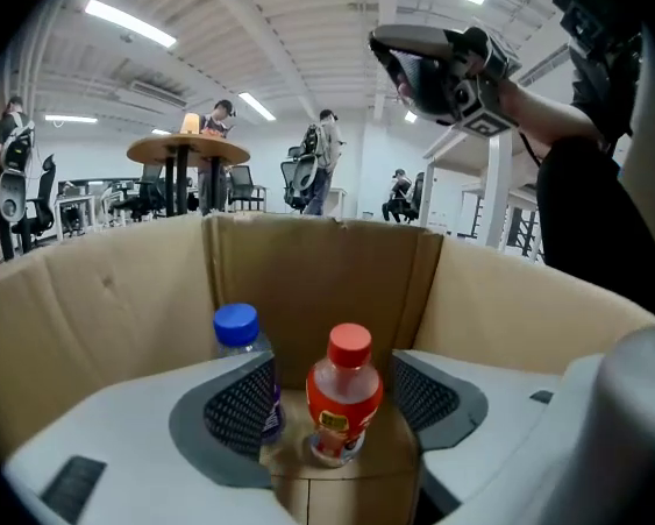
Find the distance between the box wall near (314, 274) and the camera.
0.21 m

Find the distance between the blue-capped bottle near (241, 332) and the camera.
0.13 m

Find the distance between the spot at pixel (262, 174) and the camera.
4.06 m

Find the distance between the spot at pixel (270, 133) and the camera.
3.79 m

Find the distance between the spot at pixel (270, 132) and the camera.
3.78 m

Find the distance between the spot at pixel (377, 183) and the camera.
3.85 m

